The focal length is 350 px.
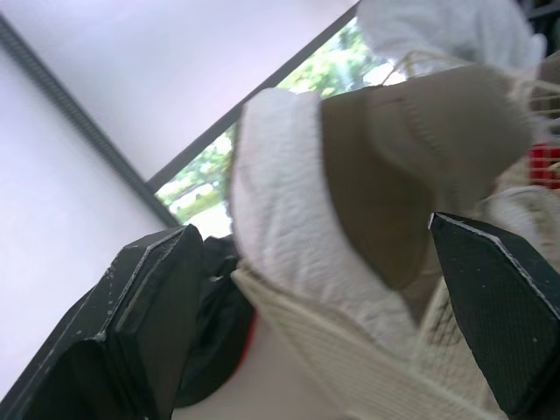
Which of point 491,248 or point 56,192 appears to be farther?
point 56,192

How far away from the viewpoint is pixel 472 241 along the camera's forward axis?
0.268 ft

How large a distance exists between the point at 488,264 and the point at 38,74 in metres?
0.64

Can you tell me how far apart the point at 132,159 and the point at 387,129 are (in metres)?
0.60

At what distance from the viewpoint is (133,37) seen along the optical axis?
1.965 ft

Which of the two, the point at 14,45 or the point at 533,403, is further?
the point at 14,45

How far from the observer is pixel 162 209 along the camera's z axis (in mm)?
629

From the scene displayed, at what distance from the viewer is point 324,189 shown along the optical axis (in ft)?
0.43

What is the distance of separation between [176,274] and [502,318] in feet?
0.23

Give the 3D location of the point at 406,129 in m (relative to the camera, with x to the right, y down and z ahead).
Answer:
(0.043, -0.028, 0.123)

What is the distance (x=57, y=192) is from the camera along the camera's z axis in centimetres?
51.4

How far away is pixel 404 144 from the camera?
0.12m

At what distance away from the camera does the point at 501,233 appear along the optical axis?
0.255ft

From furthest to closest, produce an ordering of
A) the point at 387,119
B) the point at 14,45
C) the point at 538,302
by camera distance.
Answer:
the point at 14,45, the point at 387,119, the point at 538,302

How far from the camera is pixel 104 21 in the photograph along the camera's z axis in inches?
22.49

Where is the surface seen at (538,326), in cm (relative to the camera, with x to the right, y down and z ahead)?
(4.4, 2.0, 6.1)

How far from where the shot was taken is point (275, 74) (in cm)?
79.2

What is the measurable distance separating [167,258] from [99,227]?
54.5cm

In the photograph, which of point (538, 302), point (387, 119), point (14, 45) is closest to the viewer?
point (538, 302)

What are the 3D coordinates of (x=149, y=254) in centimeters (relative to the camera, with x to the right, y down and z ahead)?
(-2.8, 0.9, 7.3)

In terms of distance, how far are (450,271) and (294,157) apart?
0.07m

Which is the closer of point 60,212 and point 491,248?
point 491,248

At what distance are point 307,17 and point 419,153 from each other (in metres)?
0.81
